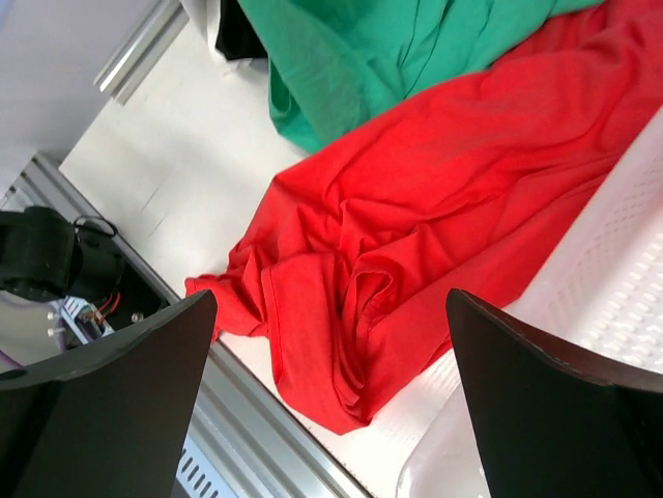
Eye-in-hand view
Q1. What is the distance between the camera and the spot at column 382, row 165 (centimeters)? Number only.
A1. 38.6

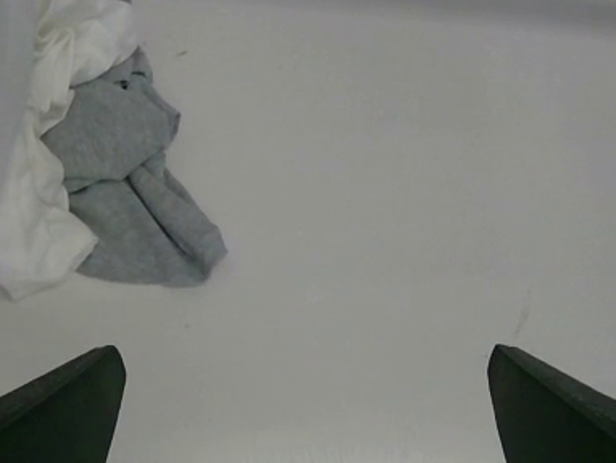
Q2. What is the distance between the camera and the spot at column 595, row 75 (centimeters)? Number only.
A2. 56.5

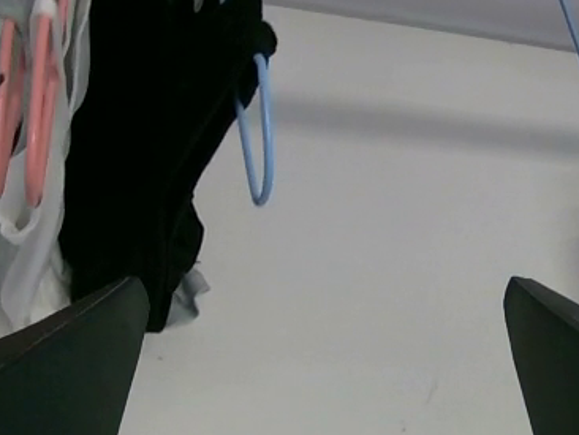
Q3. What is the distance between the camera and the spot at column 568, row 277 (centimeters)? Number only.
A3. 63.6

